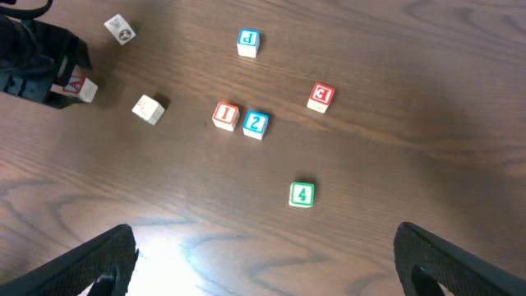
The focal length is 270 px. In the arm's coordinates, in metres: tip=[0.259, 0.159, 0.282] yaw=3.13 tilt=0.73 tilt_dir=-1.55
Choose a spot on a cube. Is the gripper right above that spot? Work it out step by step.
Cube: pixel (80, 89)
Spot straight below the gripper: (267, 233)
Offset right in the image ≈ -0.285 m
Offset up in the image ≈ 0.207 m
Image right, in the arm's axes = (cos(yaw), sin(yaw)) = (cos(3.13), sin(3.13)) = (-1.000, 0.012)
Image up, in the arm's axes = (-sin(yaw), cos(yaw)) = (-0.012, -1.000)
Move = offset right · image right + offset up · image up = -0.285 · (-1.000, 0.012) + 0.207 · (-0.012, -1.000) = (0.283, -0.210) m
Goal = tip + move = (0.259, 0.159) + (0.283, -0.210) = (0.542, -0.051) m
Length of the move = √(0.283² + (-0.210)²) = 0.352 m
Lined up (within 0.02 m)? 0.352 ≥ 0.02, so no
